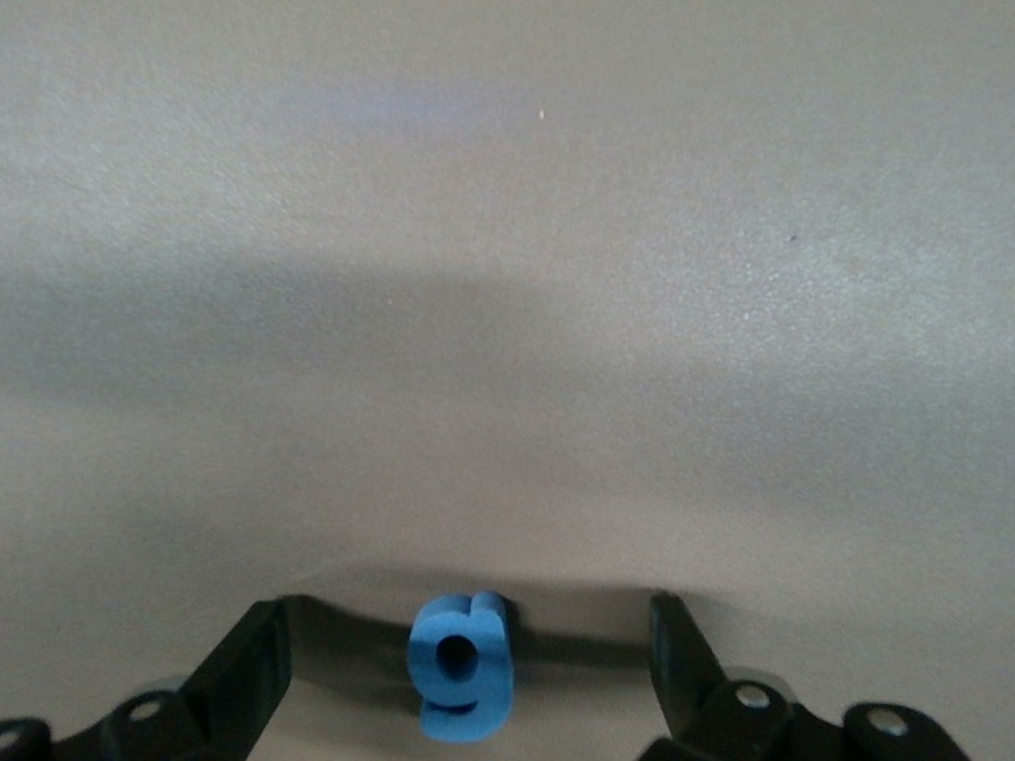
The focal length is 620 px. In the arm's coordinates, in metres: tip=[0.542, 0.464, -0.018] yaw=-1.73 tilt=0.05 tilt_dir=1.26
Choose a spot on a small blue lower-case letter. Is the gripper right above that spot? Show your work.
Small blue lower-case letter: at (460, 649)
Going straight down, the gripper lands at: (470, 606)
Gap right in the picture: about -0.001 m
Gap up in the picture: about -0.003 m
Picture right, in the arm's axes = (cos(yaw), sin(yaw)) = (cos(-1.73), sin(-1.73)) = (-0.159, -0.987)
Picture up, in the arm's axes = (-sin(yaw), cos(yaw)) = (0.987, -0.159)
Move = gap right * picture right + gap up * picture up = -0.001 * (-0.159, -0.987) + (-0.003) * (0.987, -0.159) = (-0.003, 0.001) m
Goal = tip + move = (0.542, 0.464) + (-0.003, 0.001) = (0.539, 0.465) m
Distance to move = sqrt((-0.003)^2 + 0.001^2) = 0.003 m
Lined up (within 0.02 m)? 0.003 < 0.02, so yes
